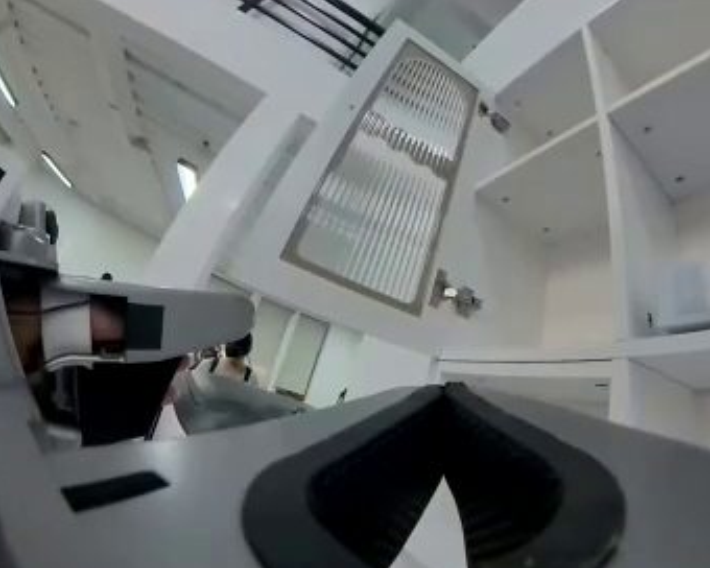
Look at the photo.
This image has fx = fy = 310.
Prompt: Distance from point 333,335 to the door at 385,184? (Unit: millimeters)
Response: It's about 6955 mm.

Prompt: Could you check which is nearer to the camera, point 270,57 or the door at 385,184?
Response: Looks like the door at 385,184.

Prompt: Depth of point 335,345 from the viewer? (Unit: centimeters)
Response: 723.2 cm, roughly.

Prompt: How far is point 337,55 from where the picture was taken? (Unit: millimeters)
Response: Looks like 1989 mm.

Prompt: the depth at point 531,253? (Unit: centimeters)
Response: Looks like 57.1 cm.

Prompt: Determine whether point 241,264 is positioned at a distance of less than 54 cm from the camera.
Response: Yes.

